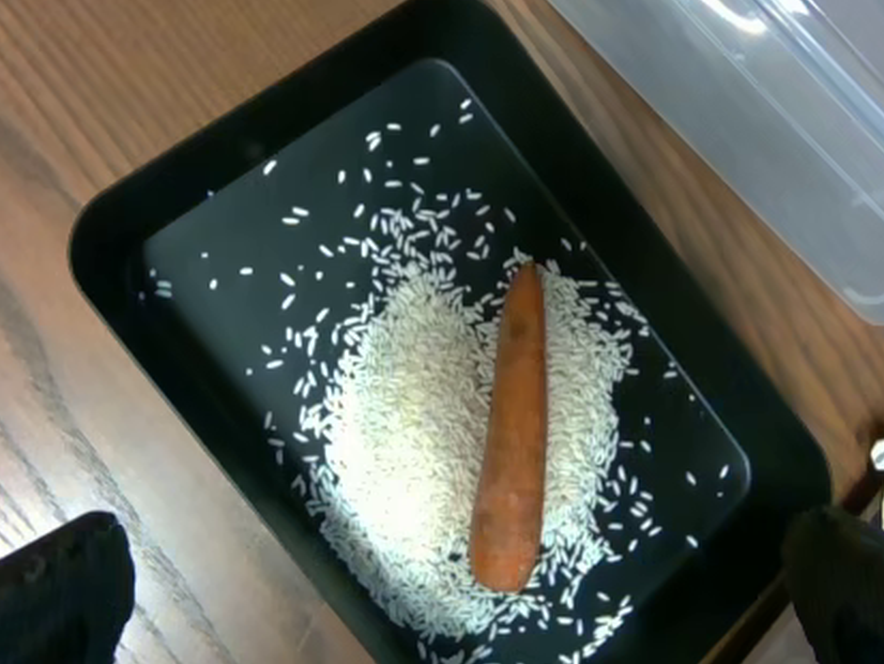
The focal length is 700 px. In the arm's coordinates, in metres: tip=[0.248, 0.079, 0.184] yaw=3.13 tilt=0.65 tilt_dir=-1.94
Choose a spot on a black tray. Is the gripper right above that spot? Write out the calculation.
Black tray: pixel (437, 56)
Going straight down, the gripper lands at: (330, 451)
Error right in the image ≈ 0.040 m
Error up in the image ≈ 0.169 m
Image right, in the arm's axes = (cos(yaw), sin(yaw)) = (cos(3.13), sin(3.13)) = (-1.000, 0.012)
Image up, in the arm's axes = (-sin(yaw), cos(yaw)) = (-0.012, -1.000)
Move = error right · image right + error up · image up = 0.040 · (-1.000, 0.012) + 0.169 · (-0.012, -1.000) = (-0.042, -0.169) m
New position = tip + move = (0.248, 0.079) + (-0.042, -0.169) = (0.206, -0.090) m
Distance to move = √((-0.042)² + (-0.169)²) = 0.174 m
Lined up (within 0.02 m)? 0.174 ≥ 0.02, so no
